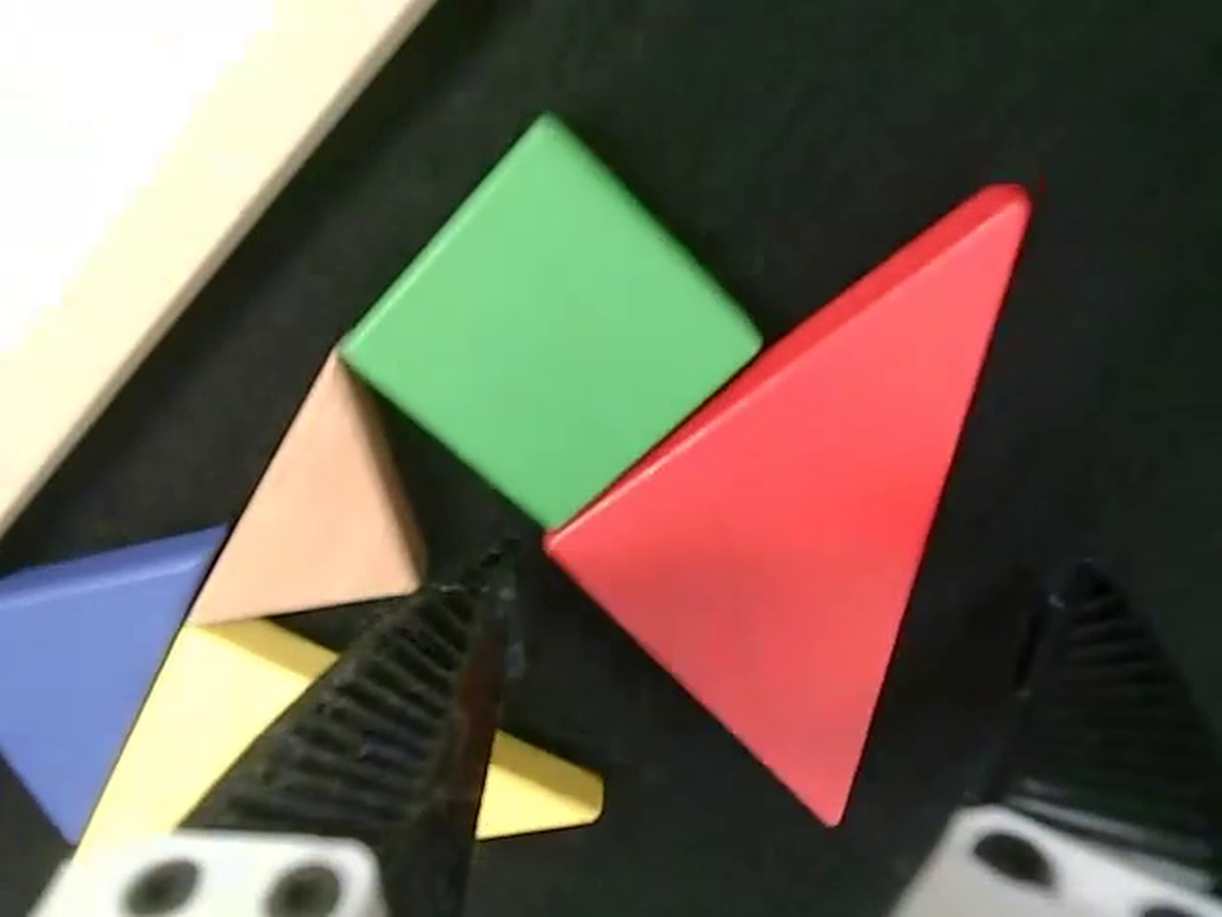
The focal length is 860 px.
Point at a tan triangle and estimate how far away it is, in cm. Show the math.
Location: (314, 505)
Endpoints: (258, 485), (421, 573)
Size in the image = √((421 − 258)² + (573 − 485)²) = 185 px
Actual size ≈ 2.5 cm
Distance = focal length × actual size / size in the image = 860 × 2.5 / 185 = 11.6 cm
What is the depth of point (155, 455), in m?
0.124
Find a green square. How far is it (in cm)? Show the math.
Location: (552, 323)
Endpoints: (442, 440), (658, 224)
Size in the image = √((658 − 442)² + (440 − 224)²) = 305 px
Actual size ≈ 3.8 cm
Distance = focal length × actual size / size in the image = 860 × 3.8 / 305 = 10.7 cm
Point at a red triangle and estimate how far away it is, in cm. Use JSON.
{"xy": [810, 478], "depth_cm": 11.5}
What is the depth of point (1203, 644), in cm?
13.6
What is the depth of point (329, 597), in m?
0.122
